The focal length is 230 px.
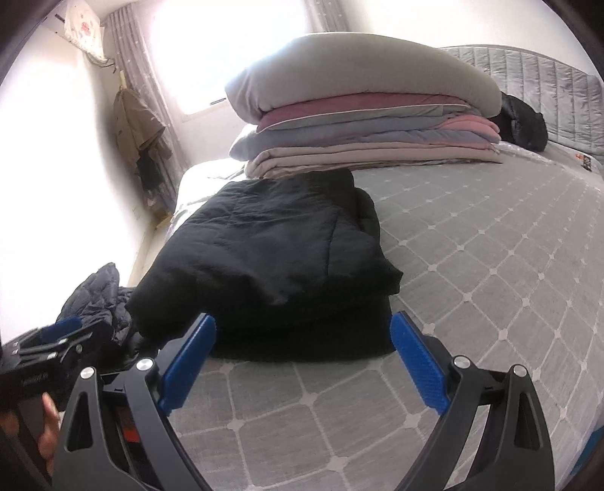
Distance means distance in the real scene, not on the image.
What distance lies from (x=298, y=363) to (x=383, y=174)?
1.782ft

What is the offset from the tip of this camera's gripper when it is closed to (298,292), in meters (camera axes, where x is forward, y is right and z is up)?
(0.044, -0.004, 0.007)

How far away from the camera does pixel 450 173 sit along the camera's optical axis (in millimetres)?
526

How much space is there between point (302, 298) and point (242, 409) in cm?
13.1

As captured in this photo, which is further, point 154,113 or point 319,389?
point 154,113

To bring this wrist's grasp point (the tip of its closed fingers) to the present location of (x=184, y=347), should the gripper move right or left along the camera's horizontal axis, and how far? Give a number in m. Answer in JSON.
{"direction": "left", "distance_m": 0.049}

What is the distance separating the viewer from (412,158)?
590 millimetres

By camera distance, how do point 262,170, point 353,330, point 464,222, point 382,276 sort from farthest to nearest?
point 262,170 > point 464,222 > point 353,330 > point 382,276

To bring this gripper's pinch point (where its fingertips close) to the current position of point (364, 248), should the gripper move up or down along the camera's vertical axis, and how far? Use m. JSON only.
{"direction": "up", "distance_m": 0.040}

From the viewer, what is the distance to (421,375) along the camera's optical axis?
7.5cm

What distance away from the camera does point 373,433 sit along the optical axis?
5.71 inches

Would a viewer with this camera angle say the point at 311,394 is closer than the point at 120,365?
Yes

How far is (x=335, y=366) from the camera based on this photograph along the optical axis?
0.209 meters

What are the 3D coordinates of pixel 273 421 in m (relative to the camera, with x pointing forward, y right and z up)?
(0.170, -0.026, -0.154)

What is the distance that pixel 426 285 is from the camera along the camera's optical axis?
26.9 cm

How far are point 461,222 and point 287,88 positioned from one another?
21.83 inches

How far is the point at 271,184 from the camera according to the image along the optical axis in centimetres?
40.5

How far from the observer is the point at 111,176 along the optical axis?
1313 millimetres

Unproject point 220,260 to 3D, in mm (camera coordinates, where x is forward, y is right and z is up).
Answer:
(218, -80, -8)

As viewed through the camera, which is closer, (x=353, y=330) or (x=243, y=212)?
(x=353, y=330)

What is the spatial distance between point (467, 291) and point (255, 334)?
260 millimetres

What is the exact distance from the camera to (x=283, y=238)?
0.232m

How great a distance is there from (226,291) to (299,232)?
3.63 inches

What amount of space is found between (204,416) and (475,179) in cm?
73.4

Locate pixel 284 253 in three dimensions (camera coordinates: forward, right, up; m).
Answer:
(0.211, -0.016, -0.001)

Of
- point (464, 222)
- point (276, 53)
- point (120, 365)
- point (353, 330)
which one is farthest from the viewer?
point (276, 53)

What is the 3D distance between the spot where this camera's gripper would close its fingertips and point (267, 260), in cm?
9.3
